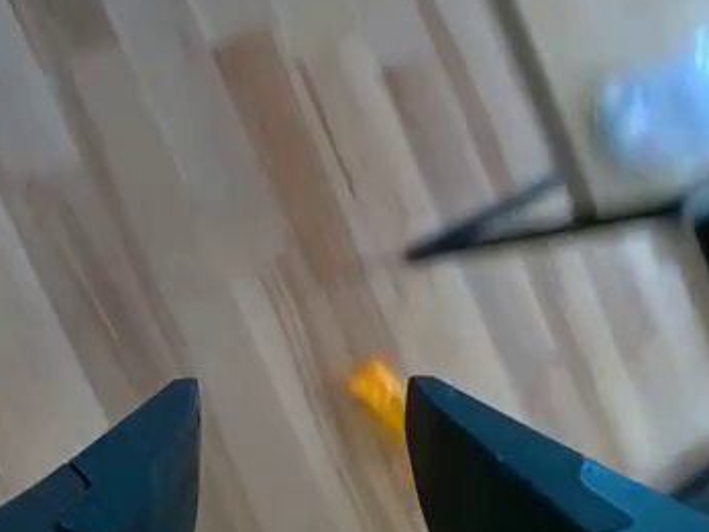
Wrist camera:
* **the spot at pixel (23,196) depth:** 31 centimeters
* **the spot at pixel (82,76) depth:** 32 centimeters
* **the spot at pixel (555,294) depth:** 45 centimeters
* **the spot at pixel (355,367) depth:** 38 centimeters
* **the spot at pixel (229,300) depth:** 35 centimeters
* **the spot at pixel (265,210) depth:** 36 centimeters
